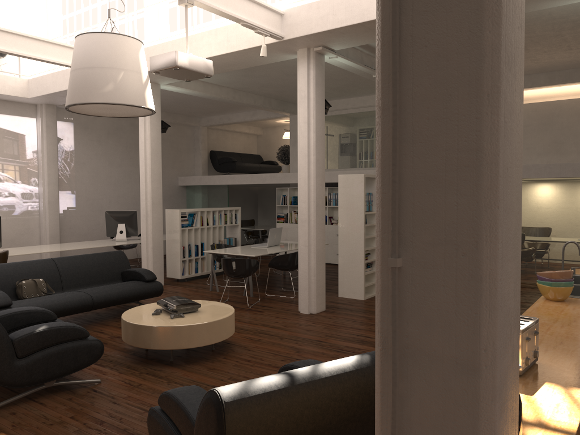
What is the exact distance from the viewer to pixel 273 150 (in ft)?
75.1

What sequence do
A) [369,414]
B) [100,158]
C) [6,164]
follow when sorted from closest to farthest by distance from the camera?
[369,414], [6,164], [100,158]

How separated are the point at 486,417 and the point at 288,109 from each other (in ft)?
51.8

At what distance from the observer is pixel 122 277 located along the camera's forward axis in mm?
10212

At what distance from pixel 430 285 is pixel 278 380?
1814mm

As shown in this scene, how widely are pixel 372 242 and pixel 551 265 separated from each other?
4795mm

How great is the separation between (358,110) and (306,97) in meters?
7.01

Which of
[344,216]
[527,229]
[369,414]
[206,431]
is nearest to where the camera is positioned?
[206,431]

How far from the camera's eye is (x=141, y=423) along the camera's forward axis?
5.04 meters

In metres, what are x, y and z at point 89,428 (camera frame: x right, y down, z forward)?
(-1.97, 2.07, 4.94)

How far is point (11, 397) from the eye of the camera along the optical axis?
5709 millimetres

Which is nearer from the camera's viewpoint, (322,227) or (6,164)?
(322,227)

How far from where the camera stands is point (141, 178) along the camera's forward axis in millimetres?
12289

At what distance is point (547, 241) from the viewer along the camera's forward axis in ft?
40.9

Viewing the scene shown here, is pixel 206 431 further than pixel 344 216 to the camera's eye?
No

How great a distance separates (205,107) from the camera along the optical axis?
17684mm

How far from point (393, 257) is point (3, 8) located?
16.3m

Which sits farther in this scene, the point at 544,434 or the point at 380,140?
the point at 544,434

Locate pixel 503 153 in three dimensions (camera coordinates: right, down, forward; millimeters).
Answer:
(665, -200, 1562)

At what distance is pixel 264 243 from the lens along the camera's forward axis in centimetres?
1324

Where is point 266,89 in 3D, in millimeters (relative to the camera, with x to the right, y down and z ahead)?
(-686, -3729, 14666)

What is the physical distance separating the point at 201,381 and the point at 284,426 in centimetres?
328

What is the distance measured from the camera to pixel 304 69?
30.7 ft
